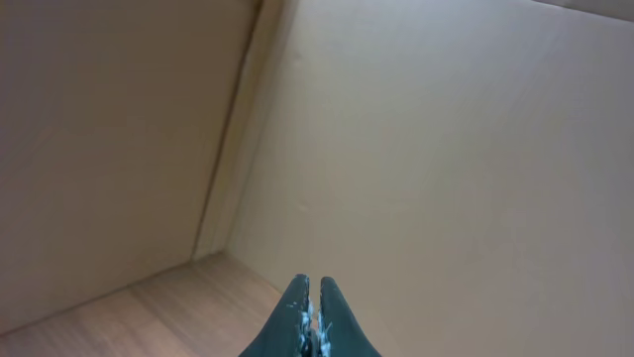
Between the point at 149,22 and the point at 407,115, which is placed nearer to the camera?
the point at 149,22

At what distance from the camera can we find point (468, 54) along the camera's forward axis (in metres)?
0.545

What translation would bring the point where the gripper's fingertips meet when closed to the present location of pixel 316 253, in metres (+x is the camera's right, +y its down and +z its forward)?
(-0.002, 0.138, 0.652)

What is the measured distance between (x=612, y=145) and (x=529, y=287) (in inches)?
10.07

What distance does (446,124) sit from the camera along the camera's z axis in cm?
57.7

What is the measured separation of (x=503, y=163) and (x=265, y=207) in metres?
0.525

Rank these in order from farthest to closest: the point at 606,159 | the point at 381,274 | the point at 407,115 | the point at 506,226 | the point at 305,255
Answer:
the point at 305,255
the point at 381,274
the point at 407,115
the point at 506,226
the point at 606,159

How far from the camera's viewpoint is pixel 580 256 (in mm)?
503

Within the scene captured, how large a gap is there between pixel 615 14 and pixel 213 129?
692 millimetres

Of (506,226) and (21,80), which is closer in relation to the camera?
(21,80)

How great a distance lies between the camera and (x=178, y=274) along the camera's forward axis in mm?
763

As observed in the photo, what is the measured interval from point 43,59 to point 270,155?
450 millimetres

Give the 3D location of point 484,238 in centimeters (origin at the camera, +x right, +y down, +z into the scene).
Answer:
(29.7, 10.5, 56.7)

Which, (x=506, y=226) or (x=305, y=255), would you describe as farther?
(x=305, y=255)

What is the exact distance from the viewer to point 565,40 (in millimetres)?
479

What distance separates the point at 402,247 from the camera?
64.4 centimetres

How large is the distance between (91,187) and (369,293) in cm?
55.8

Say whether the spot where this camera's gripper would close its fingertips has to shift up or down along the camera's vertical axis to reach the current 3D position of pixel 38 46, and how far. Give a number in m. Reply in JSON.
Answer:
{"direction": "up", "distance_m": 0.199}

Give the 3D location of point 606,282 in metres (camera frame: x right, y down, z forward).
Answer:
(0.446, 0.158, 0.490)

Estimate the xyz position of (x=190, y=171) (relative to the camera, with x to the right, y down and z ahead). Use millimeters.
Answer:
(-266, -18, 671)

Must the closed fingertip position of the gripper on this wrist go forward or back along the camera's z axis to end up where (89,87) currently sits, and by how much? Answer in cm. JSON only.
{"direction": "forward", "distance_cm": 36.2}

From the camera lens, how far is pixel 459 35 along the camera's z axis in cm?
54.8

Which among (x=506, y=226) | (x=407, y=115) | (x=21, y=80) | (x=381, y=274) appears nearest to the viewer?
(x=21, y=80)

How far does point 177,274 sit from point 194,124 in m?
0.368

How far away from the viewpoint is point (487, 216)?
0.561 m

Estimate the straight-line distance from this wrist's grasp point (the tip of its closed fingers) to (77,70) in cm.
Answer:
51.0

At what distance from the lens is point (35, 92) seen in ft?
1.337
